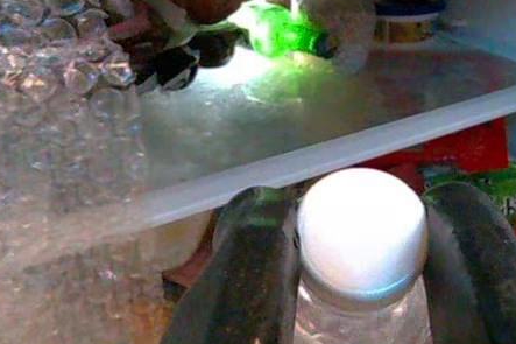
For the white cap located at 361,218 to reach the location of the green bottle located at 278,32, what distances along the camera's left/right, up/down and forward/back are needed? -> 6.3 centimetres left / 19.4 centimetres up / 49.4 centimetres forward
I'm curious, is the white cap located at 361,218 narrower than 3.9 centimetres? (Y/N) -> Y
